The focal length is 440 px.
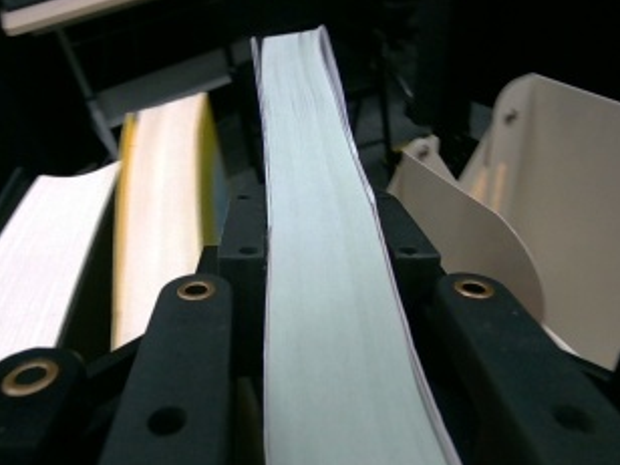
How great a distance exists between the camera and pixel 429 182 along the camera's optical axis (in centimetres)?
23.4

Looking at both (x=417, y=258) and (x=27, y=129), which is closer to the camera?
(x=417, y=258)

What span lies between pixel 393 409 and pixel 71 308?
0.268 ft

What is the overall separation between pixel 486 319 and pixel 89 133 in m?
1.928

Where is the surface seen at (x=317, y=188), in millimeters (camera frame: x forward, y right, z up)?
(98, 1, 10)

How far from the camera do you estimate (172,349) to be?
0.061 m

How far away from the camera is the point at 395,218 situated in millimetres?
96

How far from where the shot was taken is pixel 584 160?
24.8cm

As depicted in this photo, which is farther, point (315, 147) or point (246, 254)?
point (315, 147)

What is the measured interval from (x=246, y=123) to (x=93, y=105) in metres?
0.668

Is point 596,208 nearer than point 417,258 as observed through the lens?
No

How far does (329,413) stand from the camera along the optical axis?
63 millimetres

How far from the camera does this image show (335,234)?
88 mm

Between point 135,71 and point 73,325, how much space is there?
6.231ft

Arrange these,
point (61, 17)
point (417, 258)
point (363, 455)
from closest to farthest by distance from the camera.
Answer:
point (363, 455) < point (417, 258) < point (61, 17)

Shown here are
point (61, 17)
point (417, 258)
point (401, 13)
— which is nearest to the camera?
point (417, 258)

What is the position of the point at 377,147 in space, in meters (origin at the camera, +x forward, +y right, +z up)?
(1.637, 0.246, 0.313)

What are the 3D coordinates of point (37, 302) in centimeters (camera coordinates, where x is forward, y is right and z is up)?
(11.5, -7.5, -1.9)

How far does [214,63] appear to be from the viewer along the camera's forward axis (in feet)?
5.869

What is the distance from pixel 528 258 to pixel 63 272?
18.3 cm

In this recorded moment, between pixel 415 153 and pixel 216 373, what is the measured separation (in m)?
0.213

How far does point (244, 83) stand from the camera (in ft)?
4.147

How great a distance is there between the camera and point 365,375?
0.219 ft
